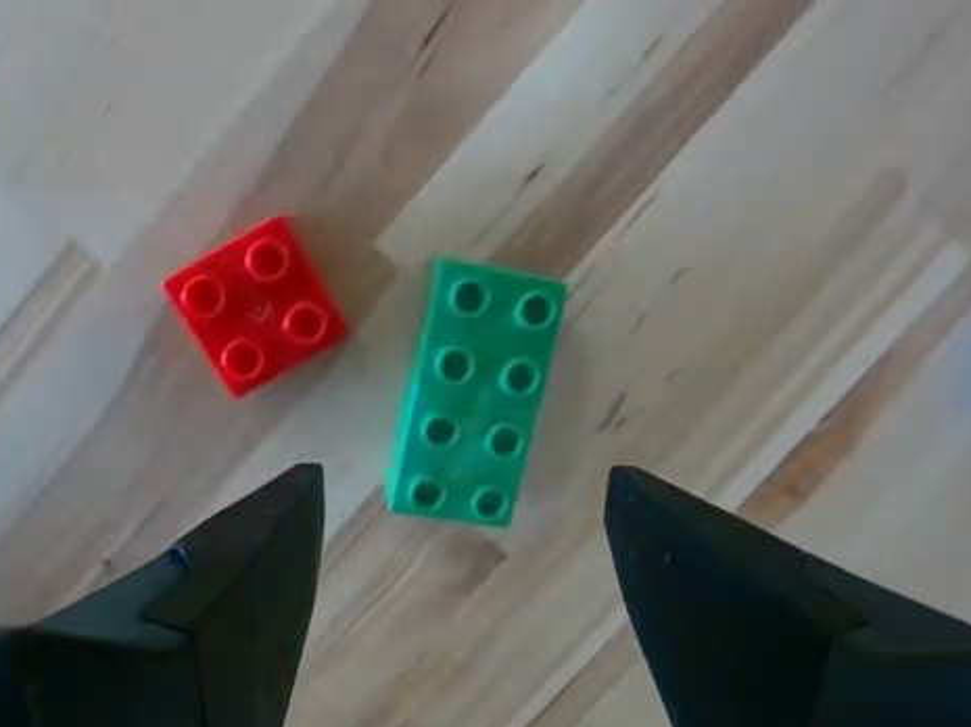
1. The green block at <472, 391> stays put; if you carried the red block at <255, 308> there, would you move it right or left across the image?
right
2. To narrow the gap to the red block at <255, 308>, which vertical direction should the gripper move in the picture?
up
